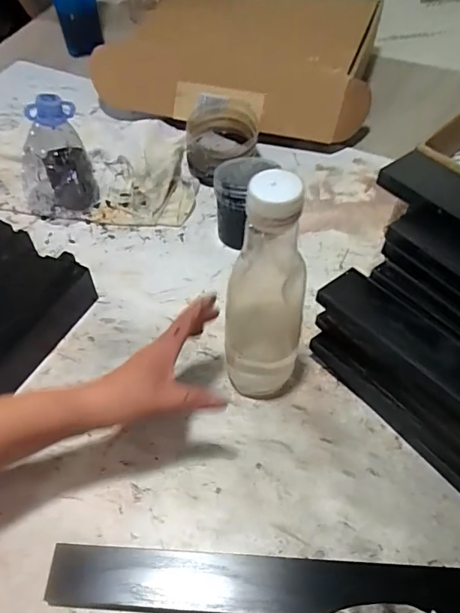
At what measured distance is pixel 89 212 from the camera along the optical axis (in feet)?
2.378

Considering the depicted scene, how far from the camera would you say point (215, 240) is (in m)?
0.679

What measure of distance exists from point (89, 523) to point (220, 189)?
416mm

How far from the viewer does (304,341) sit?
553 millimetres

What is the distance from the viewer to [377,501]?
41.6 centimetres

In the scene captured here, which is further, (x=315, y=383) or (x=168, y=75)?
(x=168, y=75)

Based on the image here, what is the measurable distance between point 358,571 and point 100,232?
559 mm

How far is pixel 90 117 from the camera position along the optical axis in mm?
910

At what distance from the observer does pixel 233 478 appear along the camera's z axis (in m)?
0.434

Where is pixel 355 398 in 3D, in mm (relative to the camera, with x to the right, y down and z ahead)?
(135, 108, 502)

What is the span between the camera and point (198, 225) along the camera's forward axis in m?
0.699

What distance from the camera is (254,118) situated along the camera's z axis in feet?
2.543

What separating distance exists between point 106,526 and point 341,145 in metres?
0.664

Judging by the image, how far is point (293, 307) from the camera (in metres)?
0.436

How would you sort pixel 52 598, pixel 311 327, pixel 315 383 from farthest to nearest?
pixel 311 327, pixel 315 383, pixel 52 598

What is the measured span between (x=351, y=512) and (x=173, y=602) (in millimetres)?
185

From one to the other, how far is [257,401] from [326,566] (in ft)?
0.616

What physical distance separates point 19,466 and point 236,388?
9.61 inches

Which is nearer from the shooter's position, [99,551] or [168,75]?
[99,551]

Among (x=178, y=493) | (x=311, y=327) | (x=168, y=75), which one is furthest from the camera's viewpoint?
(x=168, y=75)

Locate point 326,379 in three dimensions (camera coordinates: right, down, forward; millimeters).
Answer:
(106, 90, 519)

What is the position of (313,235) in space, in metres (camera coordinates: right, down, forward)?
(0.109, -0.079, 0.680)

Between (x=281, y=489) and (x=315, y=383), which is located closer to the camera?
(x=281, y=489)
